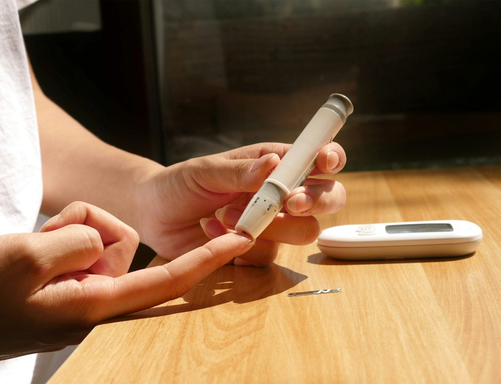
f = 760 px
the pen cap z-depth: 0.440 m
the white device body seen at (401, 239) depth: 0.450 m
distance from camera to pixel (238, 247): 0.407 m
